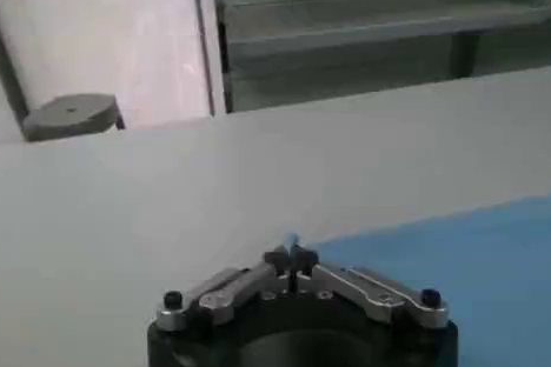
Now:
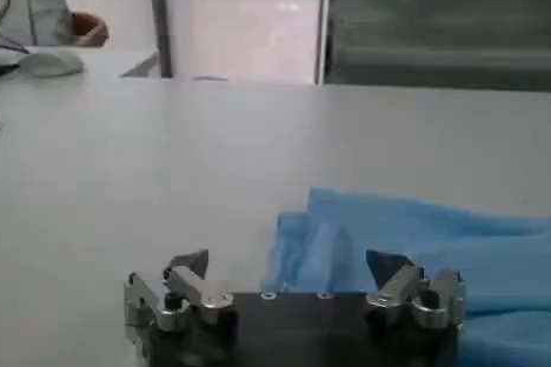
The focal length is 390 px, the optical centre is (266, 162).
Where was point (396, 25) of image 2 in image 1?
[283, 1]
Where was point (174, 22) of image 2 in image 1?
[9, 29]
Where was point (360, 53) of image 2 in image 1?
[258, 41]
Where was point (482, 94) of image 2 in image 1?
[454, 89]
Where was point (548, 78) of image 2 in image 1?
[435, 37]
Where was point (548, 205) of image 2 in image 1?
out of view
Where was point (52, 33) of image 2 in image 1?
out of view
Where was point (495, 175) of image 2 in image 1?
out of view
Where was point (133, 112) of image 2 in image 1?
out of view
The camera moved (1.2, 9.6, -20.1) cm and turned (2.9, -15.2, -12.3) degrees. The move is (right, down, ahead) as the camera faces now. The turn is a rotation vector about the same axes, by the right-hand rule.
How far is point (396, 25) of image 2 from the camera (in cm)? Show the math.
Match in image 1: (283, 1)
Lens distortion: small
Corrected for the turn = (283, 1) rotated by (-2.9, 15.2, 12.3) degrees = (422, 34)
Parallax in x = 422 - 396 = 26 px
Pixels from centre = 422 - 266 = 156 px
Depth = (focal length * move right - pixels from centre * move ahead) / parallax = (390 * 1.2 - 156 * (-20.1)) / 26 = (468 - (-3135.6)) / 26 = 3603.6 / 26 = 138.6 cm
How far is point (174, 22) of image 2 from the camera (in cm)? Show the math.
Match in image 1: (9, 29)
Lens distortion: small
Corrected for the turn = (9, 29) rotated by (-2.9, 15.2, 12.3) degrees = (167, 30)
Parallax in y = 30 - 22 = 8 px, too small to triangulate
Depth ≈ 171.9 cm
